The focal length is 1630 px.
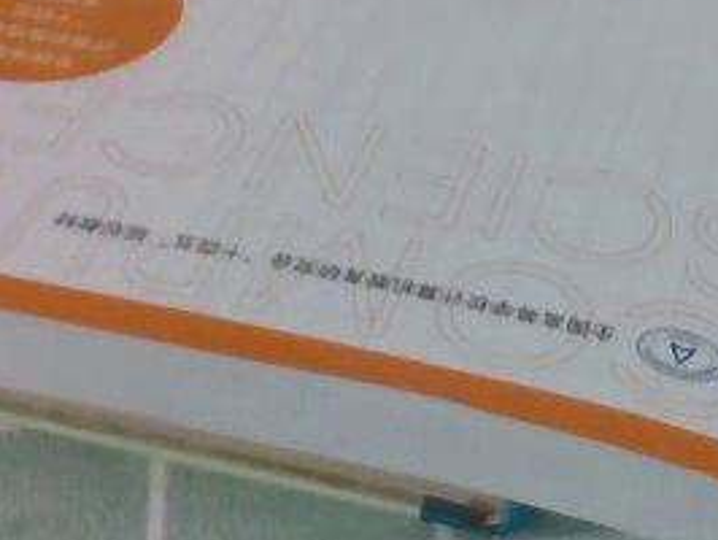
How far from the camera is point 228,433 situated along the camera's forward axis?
267 millimetres

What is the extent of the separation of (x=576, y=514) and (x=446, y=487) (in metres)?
0.024

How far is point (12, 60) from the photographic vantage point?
0.315 meters

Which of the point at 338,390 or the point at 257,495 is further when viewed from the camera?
the point at 257,495

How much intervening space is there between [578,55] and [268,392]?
4.00 inches

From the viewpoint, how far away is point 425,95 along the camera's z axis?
1.001ft

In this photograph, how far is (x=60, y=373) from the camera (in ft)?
0.887

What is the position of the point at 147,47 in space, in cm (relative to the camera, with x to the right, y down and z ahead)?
(-4.0, -4.2, 31.8)

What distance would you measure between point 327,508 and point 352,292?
41mm

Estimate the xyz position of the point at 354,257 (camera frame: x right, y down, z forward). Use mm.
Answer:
(-1, -2, 270)

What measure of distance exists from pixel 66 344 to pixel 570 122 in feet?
0.327

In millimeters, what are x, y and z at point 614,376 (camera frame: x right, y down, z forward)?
(39, 16, 250)

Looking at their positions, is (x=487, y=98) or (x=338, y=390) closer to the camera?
(x=338, y=390)

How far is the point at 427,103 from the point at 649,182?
0.045m

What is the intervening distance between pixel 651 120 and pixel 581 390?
0.240ft

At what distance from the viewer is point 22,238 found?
0.900 ft

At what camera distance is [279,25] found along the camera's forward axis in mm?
323

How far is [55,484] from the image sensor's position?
0.286m

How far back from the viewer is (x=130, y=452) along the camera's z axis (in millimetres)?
291

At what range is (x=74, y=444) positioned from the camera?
293 millimetres
